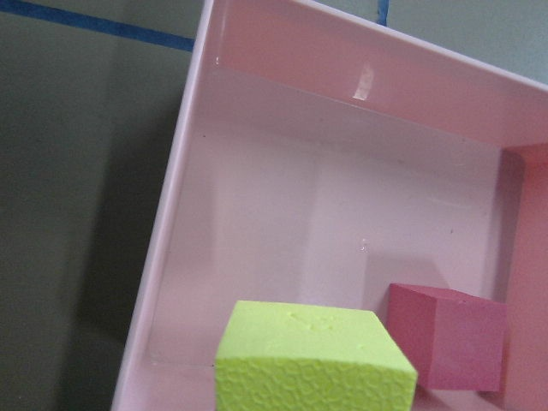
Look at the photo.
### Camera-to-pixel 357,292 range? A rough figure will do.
Approx. 32 cm

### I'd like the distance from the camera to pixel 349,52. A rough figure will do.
Approx. 25 cm

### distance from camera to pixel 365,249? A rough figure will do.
Approx. 33 cm

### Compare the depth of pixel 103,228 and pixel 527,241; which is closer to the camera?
Pixel 103,228

